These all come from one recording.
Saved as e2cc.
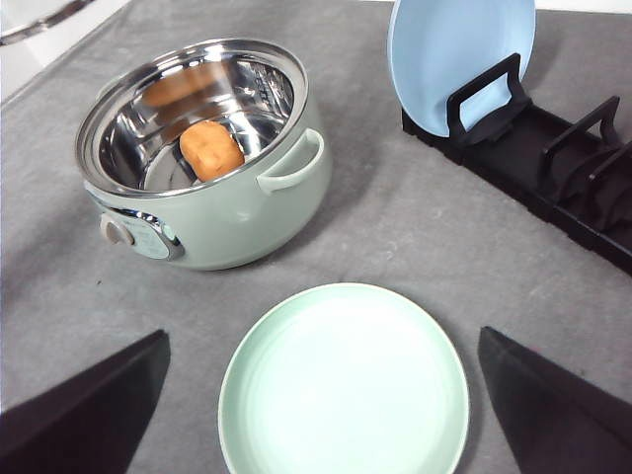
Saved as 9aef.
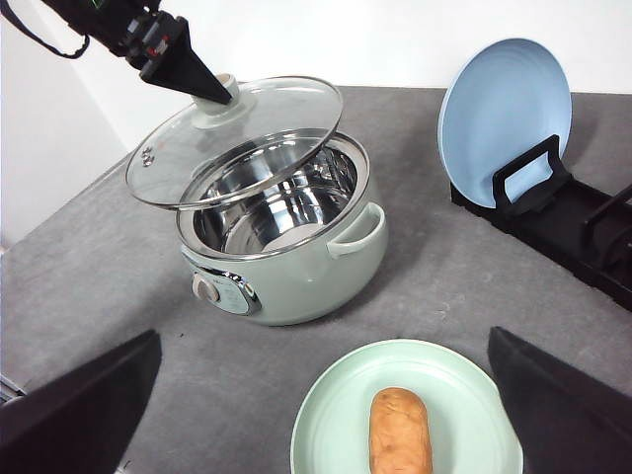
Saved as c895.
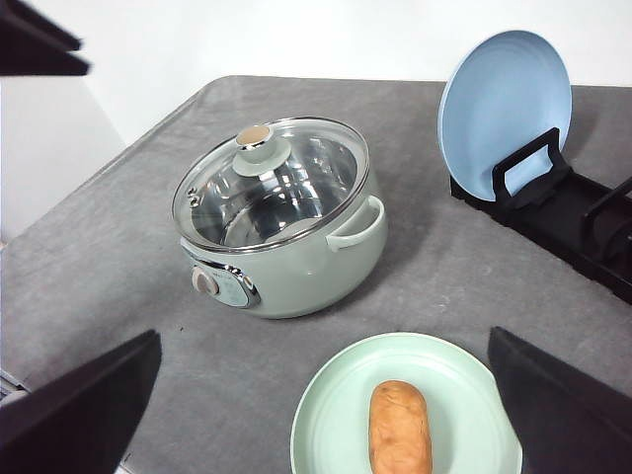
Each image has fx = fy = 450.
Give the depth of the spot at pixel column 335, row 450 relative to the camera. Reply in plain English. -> I'd estimate 41.4 cm.
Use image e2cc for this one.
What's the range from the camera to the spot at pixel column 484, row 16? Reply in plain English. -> Approximately 50.2 cm.
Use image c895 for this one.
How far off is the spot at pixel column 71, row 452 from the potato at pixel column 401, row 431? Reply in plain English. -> approx 33.3 cm
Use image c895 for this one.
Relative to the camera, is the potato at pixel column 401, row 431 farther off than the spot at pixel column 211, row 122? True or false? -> false
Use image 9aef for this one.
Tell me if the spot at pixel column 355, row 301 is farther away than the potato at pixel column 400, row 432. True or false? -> true
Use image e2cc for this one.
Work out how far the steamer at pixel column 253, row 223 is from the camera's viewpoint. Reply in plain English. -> About 41.5 cm.
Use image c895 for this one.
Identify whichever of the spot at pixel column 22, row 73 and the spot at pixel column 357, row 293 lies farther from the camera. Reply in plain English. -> That's the spot at pixel column 357, row 293.
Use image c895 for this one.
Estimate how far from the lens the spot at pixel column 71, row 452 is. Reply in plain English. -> Close to 8.1 cm.
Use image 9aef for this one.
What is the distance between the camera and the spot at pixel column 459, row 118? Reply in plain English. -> Estimated at 53.2 cm.
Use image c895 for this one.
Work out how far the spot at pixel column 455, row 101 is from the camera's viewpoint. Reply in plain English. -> I'd estimate 52.0 cm.
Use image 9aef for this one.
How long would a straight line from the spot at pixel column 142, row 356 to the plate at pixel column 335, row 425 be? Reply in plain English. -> Around 37.4 cm.
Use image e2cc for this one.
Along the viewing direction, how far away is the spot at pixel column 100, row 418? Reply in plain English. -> I'd estimate 8.3 cm.
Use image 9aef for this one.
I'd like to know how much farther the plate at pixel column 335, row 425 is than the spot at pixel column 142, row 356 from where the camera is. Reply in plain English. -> by 33.6 cm
